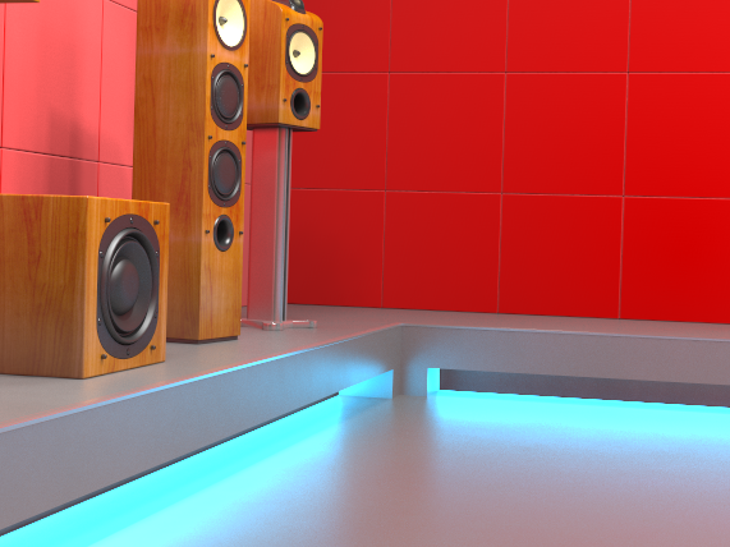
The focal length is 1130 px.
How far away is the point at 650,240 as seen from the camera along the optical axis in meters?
4.51

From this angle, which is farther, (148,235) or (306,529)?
(148,235)

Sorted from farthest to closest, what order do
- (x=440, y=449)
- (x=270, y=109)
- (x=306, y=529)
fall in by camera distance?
(x=270, y=109)
(x=440, y=449)
(x=306, y=529)

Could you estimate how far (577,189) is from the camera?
4586 millimetres

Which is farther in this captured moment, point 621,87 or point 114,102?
point 621,87

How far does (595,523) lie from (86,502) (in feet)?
3.31

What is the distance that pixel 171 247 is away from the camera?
3062 mm

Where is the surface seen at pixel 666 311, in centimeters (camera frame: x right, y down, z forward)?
(121, 15, 449)

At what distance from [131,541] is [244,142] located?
1417mm

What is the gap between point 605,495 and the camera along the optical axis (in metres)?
2.46

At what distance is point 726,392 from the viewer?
387 cm

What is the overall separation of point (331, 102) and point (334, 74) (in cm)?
12

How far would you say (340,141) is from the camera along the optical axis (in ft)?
15.9

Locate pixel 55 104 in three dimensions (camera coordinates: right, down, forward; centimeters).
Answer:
(-87, -48, 327)

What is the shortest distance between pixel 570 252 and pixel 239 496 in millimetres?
2533

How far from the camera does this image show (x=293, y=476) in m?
2.60

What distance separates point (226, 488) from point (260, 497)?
0.36 feet

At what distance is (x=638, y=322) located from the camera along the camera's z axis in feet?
14.4

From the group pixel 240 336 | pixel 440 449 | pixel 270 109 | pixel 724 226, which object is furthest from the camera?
pixel 724 226

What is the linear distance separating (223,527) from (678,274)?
2833 mm

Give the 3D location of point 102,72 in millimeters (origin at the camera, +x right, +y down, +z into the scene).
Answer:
(-796, -614, 3509)

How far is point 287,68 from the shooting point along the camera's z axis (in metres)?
3.54
